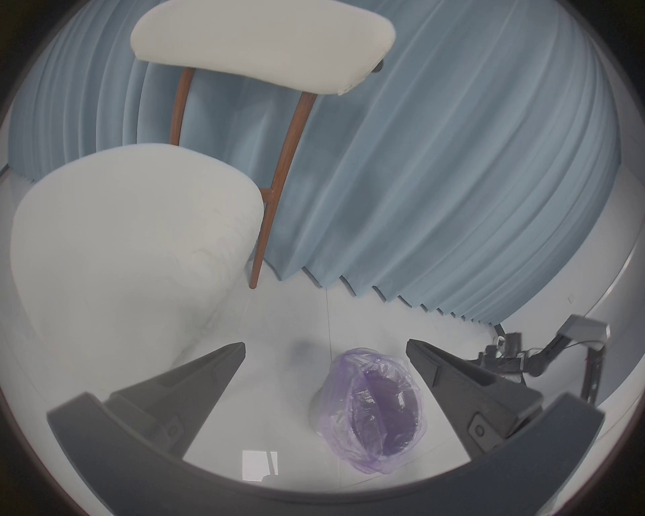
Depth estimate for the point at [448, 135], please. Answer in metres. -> approx. 0.363 metres
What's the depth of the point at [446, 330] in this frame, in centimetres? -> approx. 99.5 centimetres
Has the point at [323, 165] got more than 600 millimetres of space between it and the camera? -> no
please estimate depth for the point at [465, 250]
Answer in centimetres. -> approx. 68.2 centimetres
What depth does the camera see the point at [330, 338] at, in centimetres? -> approx. 62.6 centimetres
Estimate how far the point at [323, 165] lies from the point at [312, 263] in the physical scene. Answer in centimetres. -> approx. 42.0 centimetres
